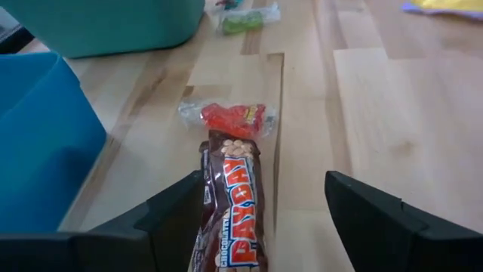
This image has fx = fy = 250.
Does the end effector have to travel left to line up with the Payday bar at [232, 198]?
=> yes
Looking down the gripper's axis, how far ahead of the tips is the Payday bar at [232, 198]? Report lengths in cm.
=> I'd say 0.8 cm.
